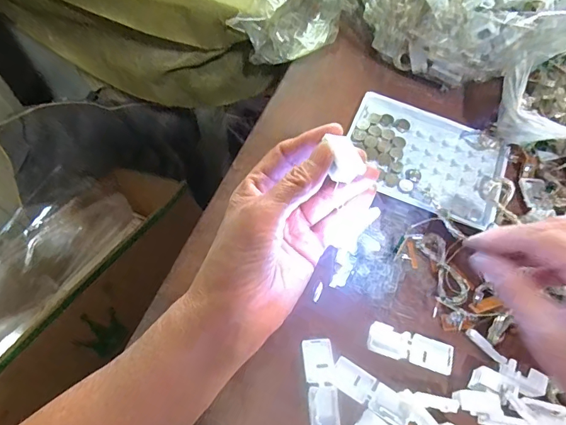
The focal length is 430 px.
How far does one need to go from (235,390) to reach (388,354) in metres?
0.105

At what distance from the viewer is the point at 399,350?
293 mm

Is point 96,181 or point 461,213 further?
point 96,181

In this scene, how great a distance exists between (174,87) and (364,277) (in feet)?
1.149

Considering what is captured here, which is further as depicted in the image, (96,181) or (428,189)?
(96,181)

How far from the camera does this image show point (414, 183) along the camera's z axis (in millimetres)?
359

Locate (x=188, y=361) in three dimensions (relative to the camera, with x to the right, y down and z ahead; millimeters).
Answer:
(-53, 83, 236)

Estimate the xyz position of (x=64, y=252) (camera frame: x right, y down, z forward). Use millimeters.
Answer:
(-417, 76, 801)

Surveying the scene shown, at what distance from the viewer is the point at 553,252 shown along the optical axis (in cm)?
22.1

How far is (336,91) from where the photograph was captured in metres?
0.409

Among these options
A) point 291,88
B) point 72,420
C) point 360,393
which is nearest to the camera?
point 72,420

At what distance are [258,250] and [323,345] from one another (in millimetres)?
97

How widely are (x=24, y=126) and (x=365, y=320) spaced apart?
0.718 meters

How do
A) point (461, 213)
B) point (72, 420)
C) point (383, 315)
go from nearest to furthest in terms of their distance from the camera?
1. point (72, 420)
2. point (383, 315)
3. point (461, 213)

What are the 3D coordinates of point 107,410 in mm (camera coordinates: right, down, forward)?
(-96, 108, 228)

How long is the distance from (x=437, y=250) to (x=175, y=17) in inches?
12.66

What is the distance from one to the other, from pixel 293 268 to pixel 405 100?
0.215m

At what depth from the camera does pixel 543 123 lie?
0.316 metres

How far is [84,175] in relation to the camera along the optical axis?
0.797 meters

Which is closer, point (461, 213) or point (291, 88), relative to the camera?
point (461, 213)

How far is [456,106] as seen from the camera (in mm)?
404

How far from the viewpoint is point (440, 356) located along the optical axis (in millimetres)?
293

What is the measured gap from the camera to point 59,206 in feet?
2.565
